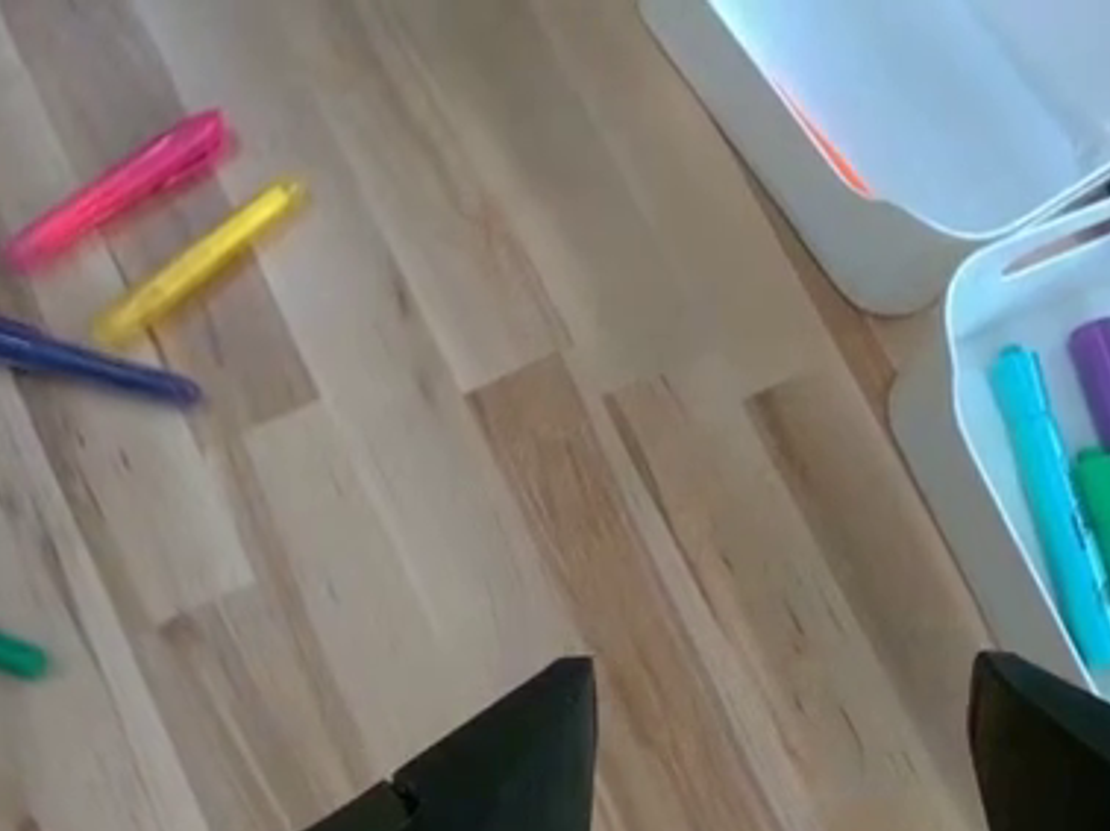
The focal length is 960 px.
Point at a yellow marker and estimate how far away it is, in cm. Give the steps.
Pixel: (221, 248)
Edge pixels: (95, 342), (302, 186)
Size in the image = sqrt((302 - 95)^2 + (342 - 186)^2) = 259 px
Actual size ≈ 8.8 cm
Depth = focal length * actual size / size in the image = 960 * 8.8 / 259 = 32.6 cm
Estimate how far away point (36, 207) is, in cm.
32.8
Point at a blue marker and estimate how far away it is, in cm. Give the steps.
Pixel: (1082, 591)
Edge pixels: (1005, 351), (1105, 665)
Size in the image = sqrt((1105 - 1005)^2 + (665 - 351)^2) = 330 px
Actual size ≈ 11.8 cm
Depth = focal length * actual size / size in the image = 960 * 11.8 / 330 = 34.3 cm
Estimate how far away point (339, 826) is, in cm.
6.7
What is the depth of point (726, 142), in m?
0.37
